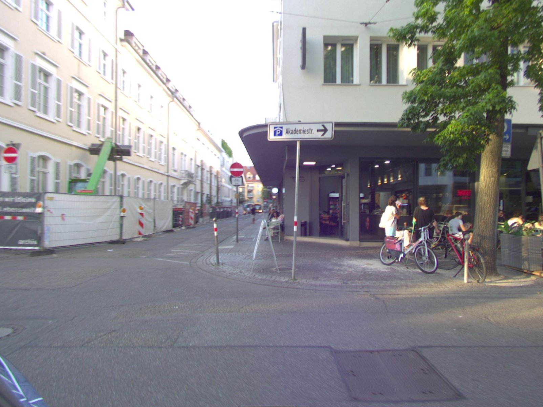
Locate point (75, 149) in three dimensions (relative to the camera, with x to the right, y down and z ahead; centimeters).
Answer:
(-1096, -295, 1908)

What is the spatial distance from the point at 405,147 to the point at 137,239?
38.9 ft

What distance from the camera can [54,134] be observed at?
56.6ft

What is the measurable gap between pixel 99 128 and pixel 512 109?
21842mm

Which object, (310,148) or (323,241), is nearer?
(310,148)

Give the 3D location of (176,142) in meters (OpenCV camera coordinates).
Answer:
(-10.82, -6.82, 38.85)

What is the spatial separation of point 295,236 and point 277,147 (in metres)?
3.56

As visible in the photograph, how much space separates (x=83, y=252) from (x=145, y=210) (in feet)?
16.5

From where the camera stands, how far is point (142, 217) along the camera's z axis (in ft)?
51.3

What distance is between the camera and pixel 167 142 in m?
35.4

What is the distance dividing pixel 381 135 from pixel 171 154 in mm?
30857

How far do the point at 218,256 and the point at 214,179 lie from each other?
54.8m

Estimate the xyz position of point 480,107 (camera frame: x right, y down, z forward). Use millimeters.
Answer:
(3905, -1743, 6263)

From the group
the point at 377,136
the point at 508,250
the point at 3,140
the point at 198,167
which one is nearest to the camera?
the point at 508,250

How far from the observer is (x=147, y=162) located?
97.3ft

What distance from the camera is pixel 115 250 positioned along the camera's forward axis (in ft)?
39.3

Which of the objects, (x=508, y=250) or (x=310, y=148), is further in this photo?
(x=310, y=148)

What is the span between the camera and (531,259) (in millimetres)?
7440

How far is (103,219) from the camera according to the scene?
43.7ft

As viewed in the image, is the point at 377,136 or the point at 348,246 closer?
the point at 377,136

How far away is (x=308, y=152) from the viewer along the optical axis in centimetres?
1166

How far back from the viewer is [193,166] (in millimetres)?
47015

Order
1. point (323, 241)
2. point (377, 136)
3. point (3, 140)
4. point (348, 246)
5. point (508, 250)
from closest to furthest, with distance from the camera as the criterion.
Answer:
point (508, 250), point (377, 136), point (348, 246), point (323, 241), point (3, 140)
